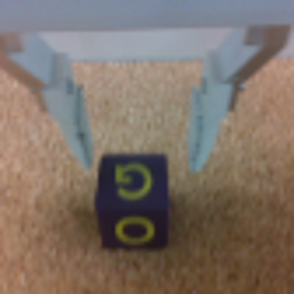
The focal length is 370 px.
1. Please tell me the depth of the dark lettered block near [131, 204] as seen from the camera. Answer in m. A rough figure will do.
Depth: 0.17 meters.
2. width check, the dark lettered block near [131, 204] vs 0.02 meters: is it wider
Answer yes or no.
yes
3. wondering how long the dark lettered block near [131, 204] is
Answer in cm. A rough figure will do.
I make the dark lettered block near [131, 204] about 5 centimeters.
